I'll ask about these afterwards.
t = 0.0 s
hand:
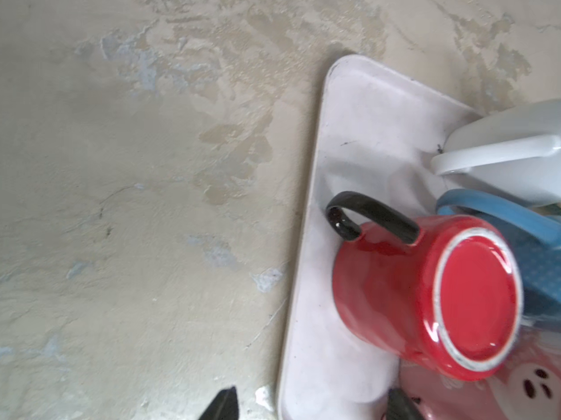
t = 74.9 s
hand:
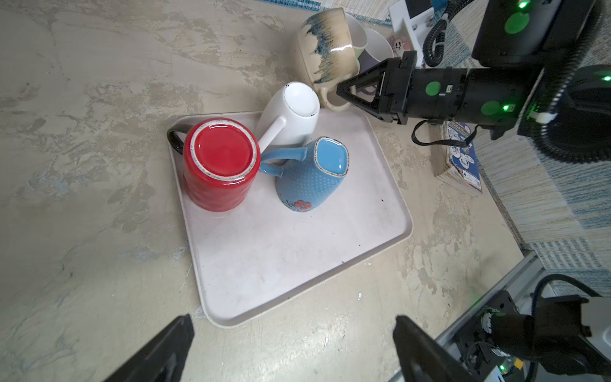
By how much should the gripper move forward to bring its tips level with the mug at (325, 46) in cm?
32.5
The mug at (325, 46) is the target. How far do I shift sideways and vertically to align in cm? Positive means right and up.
4.7, 11.9
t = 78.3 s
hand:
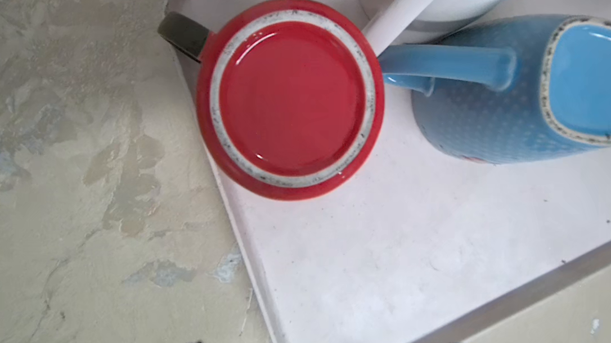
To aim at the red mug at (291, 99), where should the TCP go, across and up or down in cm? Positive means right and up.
-1.5, 2.5
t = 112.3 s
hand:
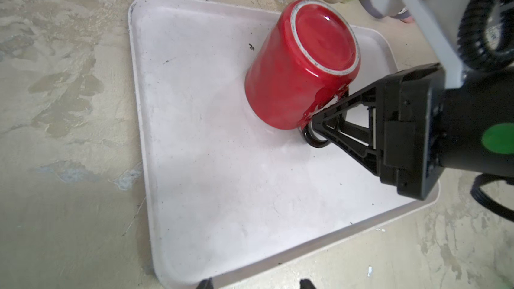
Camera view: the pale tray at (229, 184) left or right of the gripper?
left
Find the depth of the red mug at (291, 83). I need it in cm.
16.5
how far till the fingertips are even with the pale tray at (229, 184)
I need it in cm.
9.3
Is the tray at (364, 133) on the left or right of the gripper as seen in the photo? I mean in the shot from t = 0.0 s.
right
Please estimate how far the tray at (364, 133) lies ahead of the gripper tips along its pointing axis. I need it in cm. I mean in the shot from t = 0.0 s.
16.9
